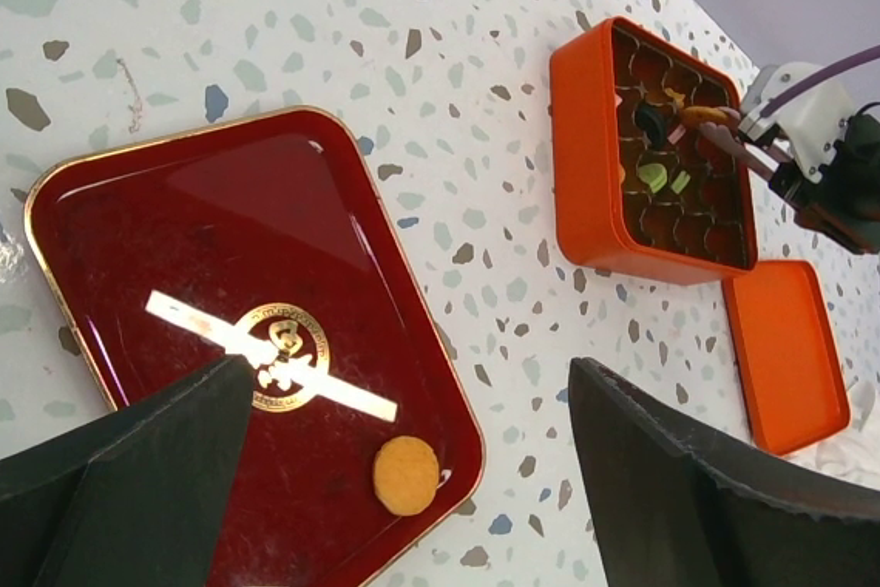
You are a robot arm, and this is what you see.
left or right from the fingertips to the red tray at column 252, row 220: left
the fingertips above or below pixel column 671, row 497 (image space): above
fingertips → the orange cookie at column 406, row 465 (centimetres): 20.5
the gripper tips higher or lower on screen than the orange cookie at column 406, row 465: higher
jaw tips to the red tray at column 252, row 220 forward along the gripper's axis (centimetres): 15.2
